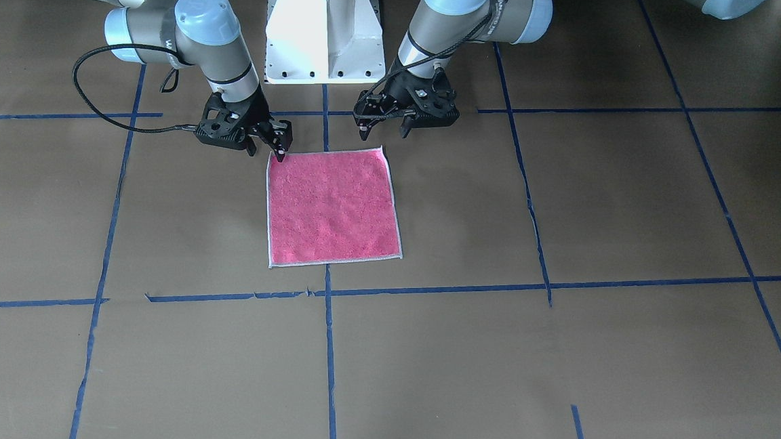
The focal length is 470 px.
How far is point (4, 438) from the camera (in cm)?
72.5
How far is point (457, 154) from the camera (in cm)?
96.9
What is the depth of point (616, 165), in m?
0.973
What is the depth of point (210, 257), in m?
0.854
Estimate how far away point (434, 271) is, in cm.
86.2
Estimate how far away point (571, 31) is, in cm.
112.9
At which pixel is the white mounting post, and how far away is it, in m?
(312, 36), 1.004 m
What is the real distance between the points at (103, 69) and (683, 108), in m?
1.290
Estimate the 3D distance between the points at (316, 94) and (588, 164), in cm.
59.2
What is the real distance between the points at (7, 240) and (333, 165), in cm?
61.1
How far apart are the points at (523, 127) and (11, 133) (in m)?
1.059
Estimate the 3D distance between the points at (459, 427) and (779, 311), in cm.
63.7
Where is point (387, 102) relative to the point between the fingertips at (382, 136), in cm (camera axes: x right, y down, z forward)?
0.4, -3.4, -9.8
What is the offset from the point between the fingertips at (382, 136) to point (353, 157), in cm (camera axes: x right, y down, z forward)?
-5.4, 2.4, 8.7
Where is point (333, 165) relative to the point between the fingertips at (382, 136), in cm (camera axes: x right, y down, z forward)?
-9.3, 4.2, 7.5
